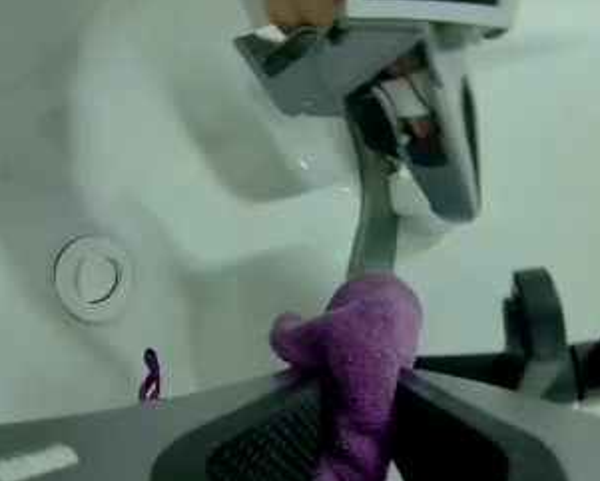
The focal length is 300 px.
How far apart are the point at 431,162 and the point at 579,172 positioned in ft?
1.21

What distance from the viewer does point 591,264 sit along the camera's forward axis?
23.0cm

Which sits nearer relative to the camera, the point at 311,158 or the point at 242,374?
the point at 242,374

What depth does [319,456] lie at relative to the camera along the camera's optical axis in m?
0.09

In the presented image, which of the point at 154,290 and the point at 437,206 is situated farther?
the point at 154,290

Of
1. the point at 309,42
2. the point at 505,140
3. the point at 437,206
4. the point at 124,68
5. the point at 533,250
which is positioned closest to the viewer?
the point at 309,42

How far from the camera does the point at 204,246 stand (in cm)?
27.1

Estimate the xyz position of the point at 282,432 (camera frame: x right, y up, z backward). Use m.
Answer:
(-0.006, -0.050, -0.074)

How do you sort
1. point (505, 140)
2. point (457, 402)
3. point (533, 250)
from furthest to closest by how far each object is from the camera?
point (505, 140), point (533, 250), point (457, 402)

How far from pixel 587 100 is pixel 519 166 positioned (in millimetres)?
288

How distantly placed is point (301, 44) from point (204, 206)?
18.1 centimetres

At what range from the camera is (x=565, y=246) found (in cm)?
25.9

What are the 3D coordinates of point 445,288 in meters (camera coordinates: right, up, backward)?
(0.159, -0.056, -0.307)

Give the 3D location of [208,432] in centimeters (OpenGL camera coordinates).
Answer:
(-2.1, -4.1, -6.0)

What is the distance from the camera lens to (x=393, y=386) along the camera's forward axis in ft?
0.31

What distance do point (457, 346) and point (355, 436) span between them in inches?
8.78

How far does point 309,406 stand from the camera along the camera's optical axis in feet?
0.29

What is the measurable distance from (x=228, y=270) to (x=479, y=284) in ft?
0.85

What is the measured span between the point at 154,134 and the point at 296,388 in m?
0.24

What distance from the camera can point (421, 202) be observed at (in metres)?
0.35

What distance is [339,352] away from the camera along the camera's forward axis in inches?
3.99

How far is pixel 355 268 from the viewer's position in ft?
0.83
